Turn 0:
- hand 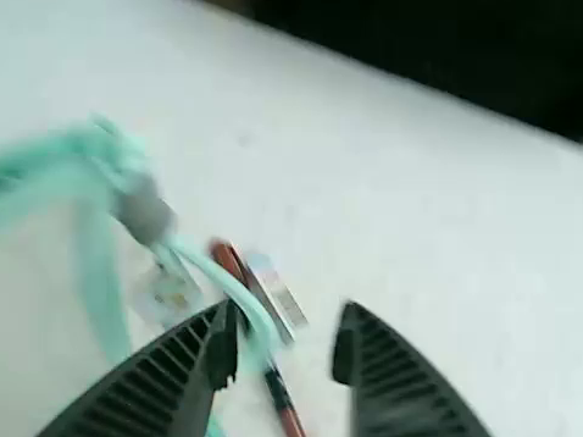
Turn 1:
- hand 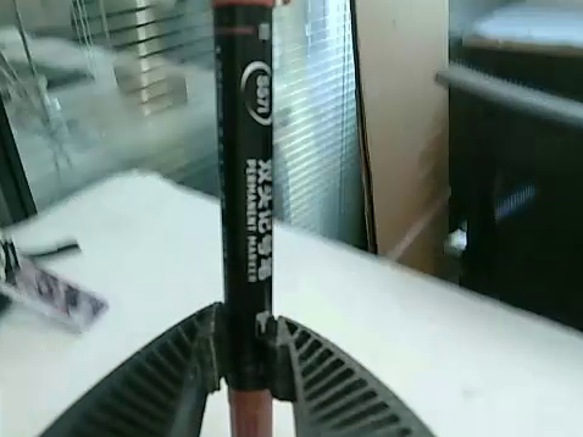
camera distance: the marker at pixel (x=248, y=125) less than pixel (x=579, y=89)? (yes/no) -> Yes
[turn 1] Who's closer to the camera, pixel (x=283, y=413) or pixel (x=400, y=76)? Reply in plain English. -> Closer: pixel (x=283, y=413)
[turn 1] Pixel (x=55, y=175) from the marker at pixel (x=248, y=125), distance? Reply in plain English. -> approx 0.724 m
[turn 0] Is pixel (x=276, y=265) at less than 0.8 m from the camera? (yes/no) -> Yes
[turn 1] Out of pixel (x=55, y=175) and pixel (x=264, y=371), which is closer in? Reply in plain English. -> Pixel (x=264, y=371) is in front.
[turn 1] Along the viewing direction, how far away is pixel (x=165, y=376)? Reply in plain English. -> 0.106 m from the camera.
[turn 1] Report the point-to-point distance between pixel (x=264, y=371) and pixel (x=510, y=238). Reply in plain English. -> Around 0.595 m.
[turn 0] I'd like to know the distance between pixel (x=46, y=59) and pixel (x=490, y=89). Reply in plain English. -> About 0.416 m.
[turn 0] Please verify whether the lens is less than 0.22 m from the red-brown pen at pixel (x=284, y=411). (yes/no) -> No
